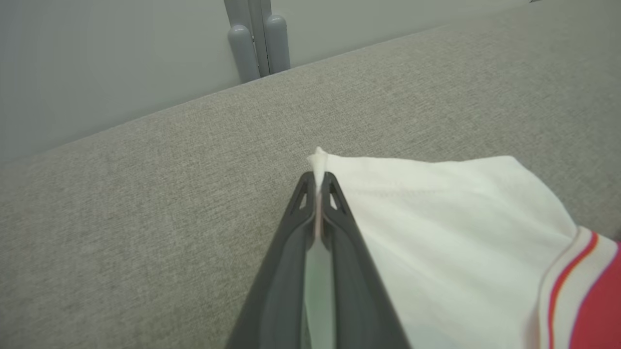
> What distance is the spot at (455,124) from the camera at? I need it in centimeters. A rough figure will do. Leave out the unit.
16
> What distance is the spot at (341,85) from the camera at? I need it in centimeters. A rough figure will do. Leave out the unit.
18
> What distance is the spot at (286,131) from the camera at? I need it in centimeters. A rough figure will do. Leave out the unit.
15
> What distance is the spot at (388,161) from the camera at? I need it in centimeters. A rough figure will do. Leave out the unit.
14
> What distance is the spot at (160,124) from the camera at? I need it in centimeters. A rough figure will do. Leave out the unit.
16
> What distance is the spot at (448,242) from the camera at? I need it in centimeters. A rough figure will do. Leave out the unit.
12
> Please report the distance between the lens and the spot at (49,87). I need it in centimeters. A rough figure will do. Leave out the unit.
31
> Now find how far the spot at (455,124) is from the spot at (160,124). I need it in centimeters. A rough figure will do. Leave out the unit.
20
